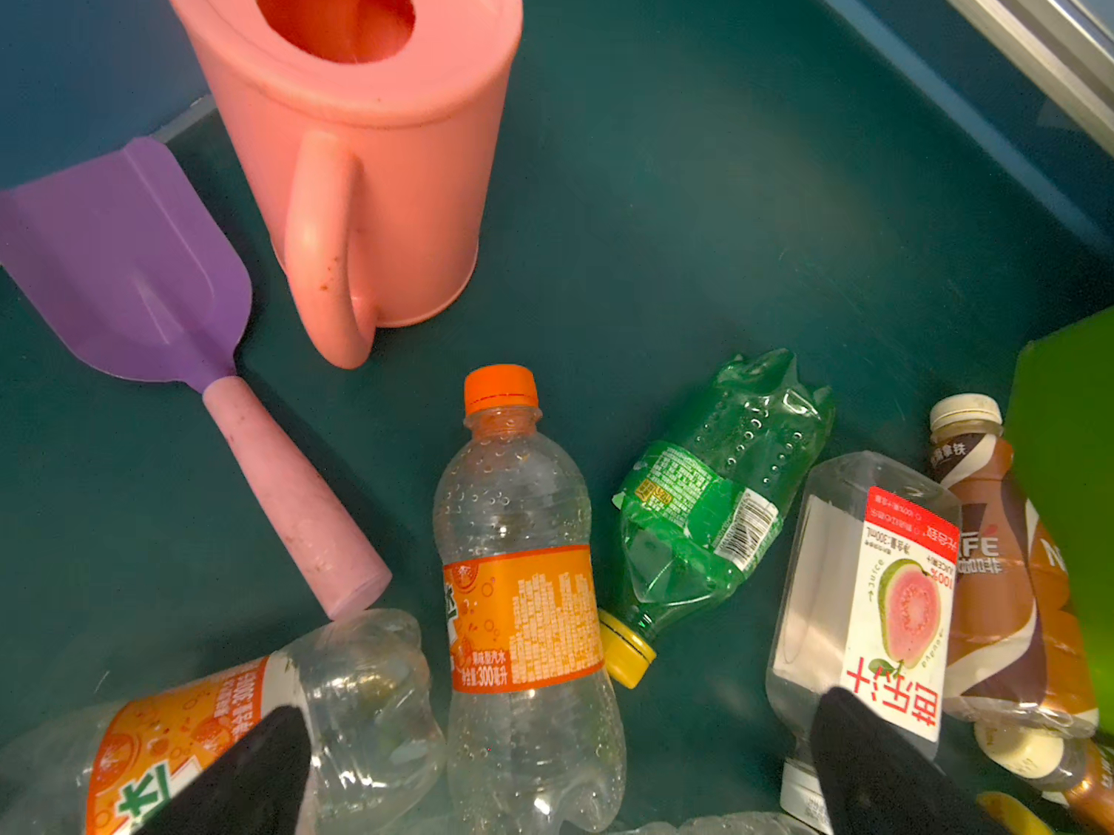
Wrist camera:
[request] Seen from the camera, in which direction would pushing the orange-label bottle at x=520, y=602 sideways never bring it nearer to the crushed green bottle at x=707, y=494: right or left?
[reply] left
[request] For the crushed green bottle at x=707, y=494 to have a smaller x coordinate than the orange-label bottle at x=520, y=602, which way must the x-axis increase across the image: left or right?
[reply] left
